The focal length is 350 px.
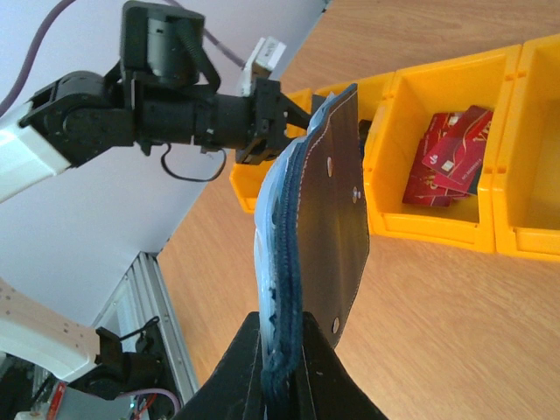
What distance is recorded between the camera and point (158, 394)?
0.569 meters

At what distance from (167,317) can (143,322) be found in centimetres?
8.1

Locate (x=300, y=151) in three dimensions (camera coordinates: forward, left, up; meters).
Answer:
(0.101, -0.007, 0.016)

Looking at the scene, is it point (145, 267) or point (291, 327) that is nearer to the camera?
point (291, 327)

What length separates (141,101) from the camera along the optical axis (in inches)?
12.54

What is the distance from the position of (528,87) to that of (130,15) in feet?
1.088

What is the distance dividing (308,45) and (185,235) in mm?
458

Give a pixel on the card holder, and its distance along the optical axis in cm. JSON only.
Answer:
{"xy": [319, 210], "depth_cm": 11.4}

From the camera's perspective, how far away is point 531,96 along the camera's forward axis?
28.9 cm

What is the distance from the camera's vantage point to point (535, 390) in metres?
0.268

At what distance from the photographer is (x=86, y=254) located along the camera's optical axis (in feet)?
2.542

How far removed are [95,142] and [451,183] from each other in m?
0.350

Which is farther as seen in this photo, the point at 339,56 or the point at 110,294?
the point at 110,294

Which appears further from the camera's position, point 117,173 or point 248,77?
point 117,173

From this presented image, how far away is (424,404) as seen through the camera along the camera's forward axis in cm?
31.5

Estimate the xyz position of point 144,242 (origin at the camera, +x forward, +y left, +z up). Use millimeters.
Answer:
(832, 321, -86)

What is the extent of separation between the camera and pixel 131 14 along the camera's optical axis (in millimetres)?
277

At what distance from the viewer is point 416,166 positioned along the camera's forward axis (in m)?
0.398
